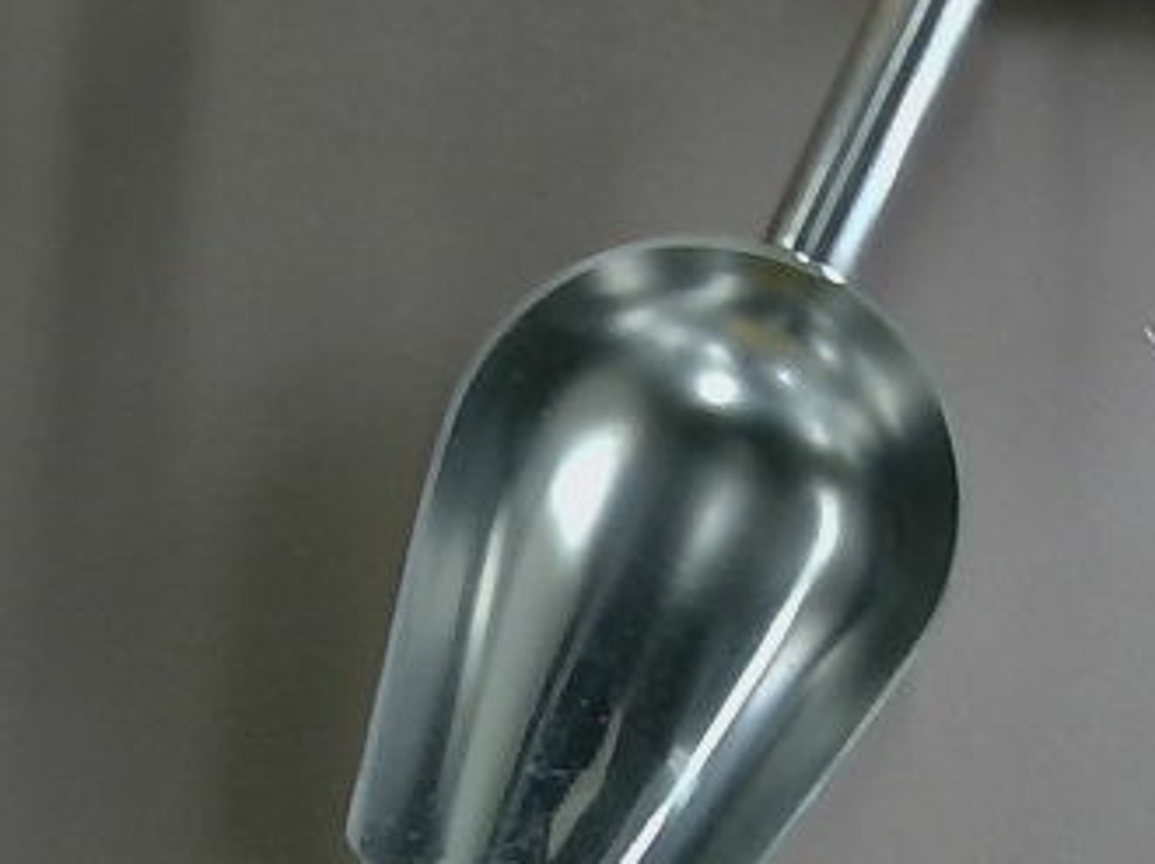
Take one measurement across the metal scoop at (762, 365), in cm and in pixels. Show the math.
Actual size ~ 7.8 cm
Endpoints: (586, 267), (953, 471)
Apparent size = sqrt((953 - 586)**2 + (471 - 267)**2) = 420 px
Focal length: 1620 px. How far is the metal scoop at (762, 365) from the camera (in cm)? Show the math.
Depth = focal length * actual size / apparent size = 1620 * 7.8 / 420 = 30.1 cm
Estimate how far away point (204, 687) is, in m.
0.332
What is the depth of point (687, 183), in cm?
34.0
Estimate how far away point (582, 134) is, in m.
0.339
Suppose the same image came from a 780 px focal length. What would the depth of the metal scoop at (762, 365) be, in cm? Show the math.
Depth = focal length * actual size / apparent size = 780 * 7.8 / 420 = 14.5 cm
